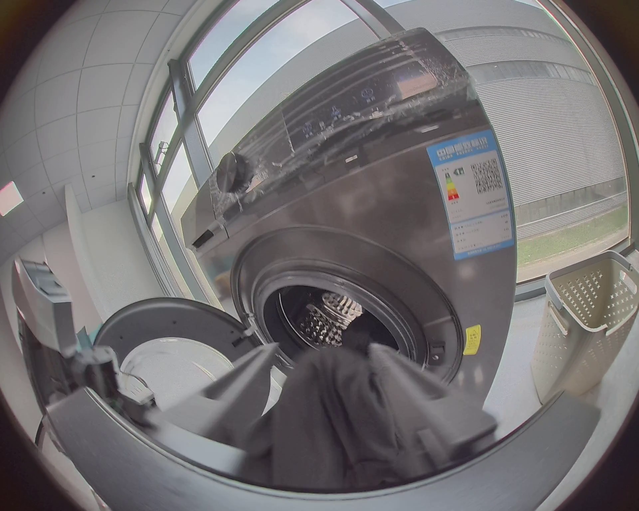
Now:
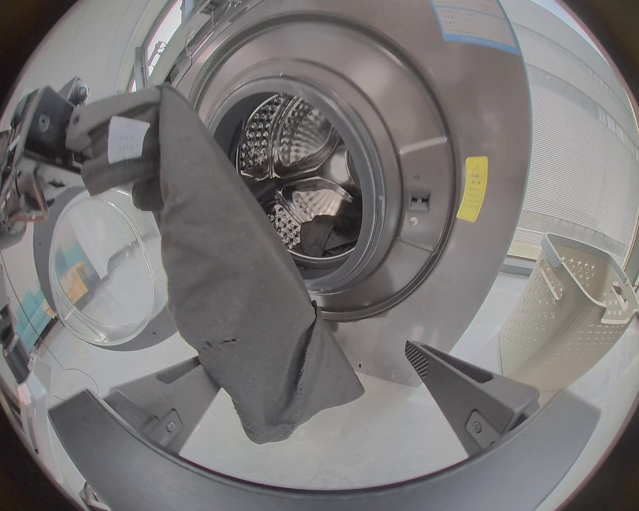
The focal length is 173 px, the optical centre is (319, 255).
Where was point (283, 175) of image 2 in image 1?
hidden
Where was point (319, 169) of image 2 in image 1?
hidden
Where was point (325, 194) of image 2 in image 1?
hidden
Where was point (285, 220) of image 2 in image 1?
[320, 320]
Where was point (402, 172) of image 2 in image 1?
[425, 335]
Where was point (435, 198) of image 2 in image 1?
[448, 346]
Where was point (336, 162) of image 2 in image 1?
hidden
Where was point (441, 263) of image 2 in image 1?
[458, 373]
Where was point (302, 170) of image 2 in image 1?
hidden
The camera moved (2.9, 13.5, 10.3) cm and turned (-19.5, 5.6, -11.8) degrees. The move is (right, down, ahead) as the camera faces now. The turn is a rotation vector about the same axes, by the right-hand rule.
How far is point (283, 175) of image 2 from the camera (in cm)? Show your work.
In image 1: hidden, so can't triangulate
Depth by eye ≈ 54.0 cm
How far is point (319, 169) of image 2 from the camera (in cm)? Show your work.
In image 1: hidden, so can't triangulate
Depth by eye ≈ 45.8 cm
